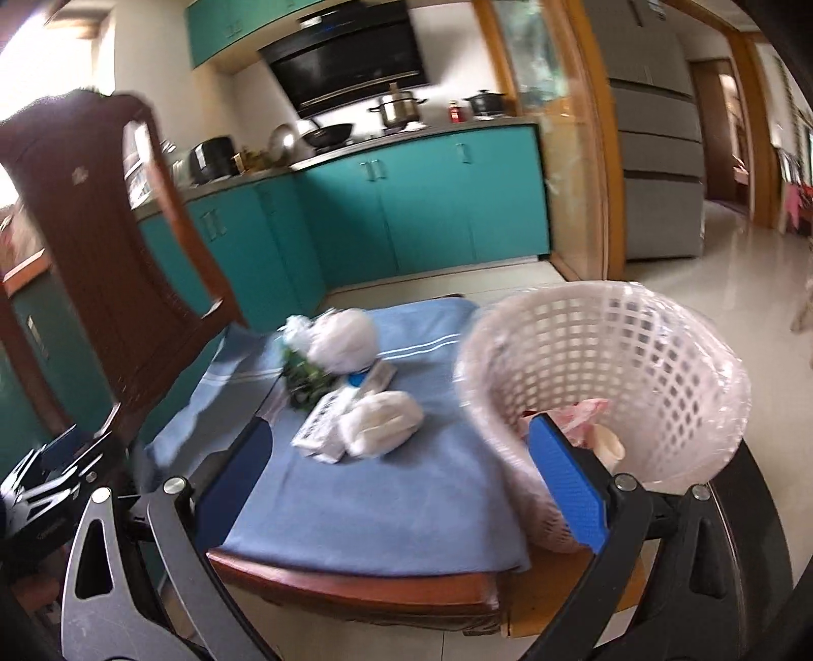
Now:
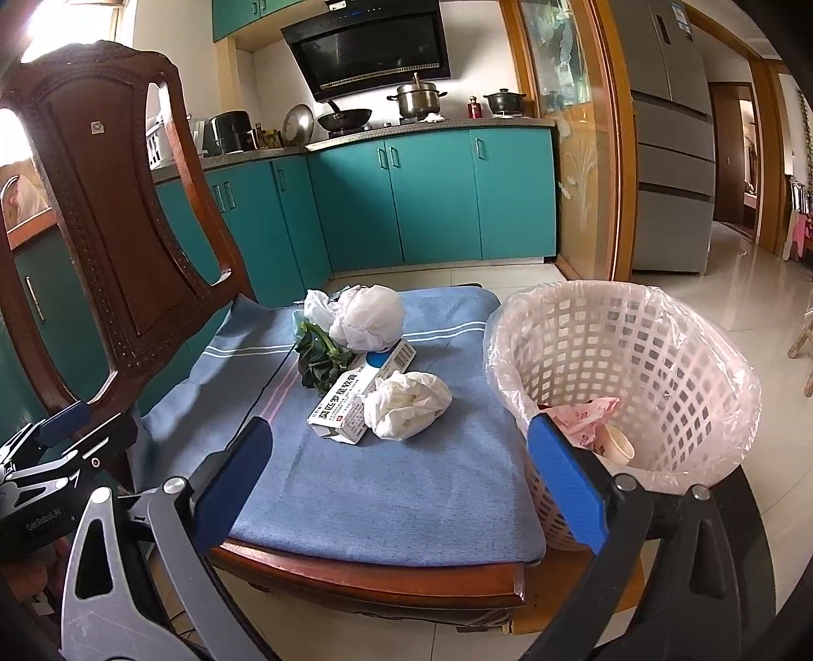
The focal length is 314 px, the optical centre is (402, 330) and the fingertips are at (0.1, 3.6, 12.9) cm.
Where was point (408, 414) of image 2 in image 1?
[381, 432]
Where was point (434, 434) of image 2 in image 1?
[409, 449]
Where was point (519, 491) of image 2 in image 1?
[488, 501]
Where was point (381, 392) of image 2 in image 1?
[354, 414]
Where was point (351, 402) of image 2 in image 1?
[331, 423]
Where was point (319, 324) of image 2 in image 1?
[300, 349]
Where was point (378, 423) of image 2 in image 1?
[353, 442]
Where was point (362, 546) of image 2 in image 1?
[339, 557]
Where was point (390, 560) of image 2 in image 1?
[365, 569]
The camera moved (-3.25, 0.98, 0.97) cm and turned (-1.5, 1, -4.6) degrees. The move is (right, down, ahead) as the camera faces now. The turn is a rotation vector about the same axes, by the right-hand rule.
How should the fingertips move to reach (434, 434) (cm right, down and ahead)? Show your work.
In image 1: (409, 449)
Lens distortion: small
Without the rotation = (409, 449) rotated by (1.5, -1, 4.6) degrees = (394, 440)
Parallax in x = 394 - 434 = -40 px
Pixels from centre = 394 - 402 = -8 px
Depth = (focal length * move right - pixels from centre * move ahead) / parallax = (314 * (-3.25) - (-8) * 0.97) / (-40) = (-1020.5 - (-7.76)) / (-40) = -1012.74 / (-40) = 25.3 cm
Right of the camera: about 2.6 cm
Down from the camera: about 8.7 cm
Offset = (right, down, depth) - fingertips = (2.6, 8.7, 25.3) - (0.1, 3.6, 12.9) = (2.5, 5.1, 12.4) cm
Is that point where the fingertips would close? no
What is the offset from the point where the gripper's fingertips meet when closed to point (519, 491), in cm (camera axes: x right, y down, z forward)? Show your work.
In image 1: (488, 501)
Lens distortion: too large to triangulate
Depth by eye: about 18.5 cm
Right of the camera: about 8.1 cm
Down from the camera: about 11.1 cm
Offset = (right, down, depth) - fingertips = (8.1, 11.1, 18.5) - (0.1, 3.6, 12.9) = (8.0, 7.5, 5.6) cm
Is that point where the fingertips would close? no
